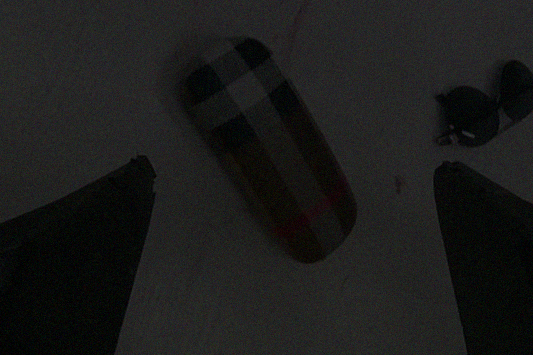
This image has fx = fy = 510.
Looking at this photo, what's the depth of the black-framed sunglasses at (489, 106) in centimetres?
45.8 cm.
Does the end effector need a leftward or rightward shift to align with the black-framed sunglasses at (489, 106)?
Right.
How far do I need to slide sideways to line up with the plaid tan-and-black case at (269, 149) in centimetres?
Left 2.2 cm.
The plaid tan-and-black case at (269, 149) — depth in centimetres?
30.0 cm.
